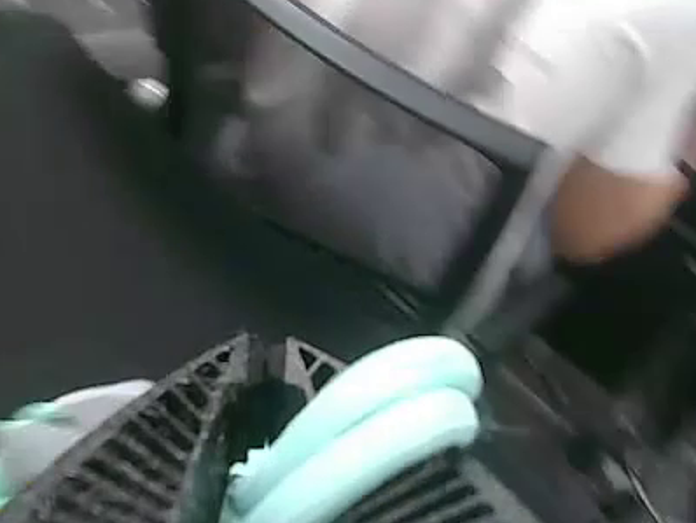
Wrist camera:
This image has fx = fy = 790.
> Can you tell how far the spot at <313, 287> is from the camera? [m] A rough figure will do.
0.61 meters
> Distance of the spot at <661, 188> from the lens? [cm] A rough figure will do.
70 centimeters
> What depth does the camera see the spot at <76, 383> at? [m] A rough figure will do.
0.48 meters
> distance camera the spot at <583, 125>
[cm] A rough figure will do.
66 centimeters
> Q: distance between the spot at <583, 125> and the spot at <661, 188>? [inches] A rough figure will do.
4 inches
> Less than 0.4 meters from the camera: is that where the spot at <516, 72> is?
no
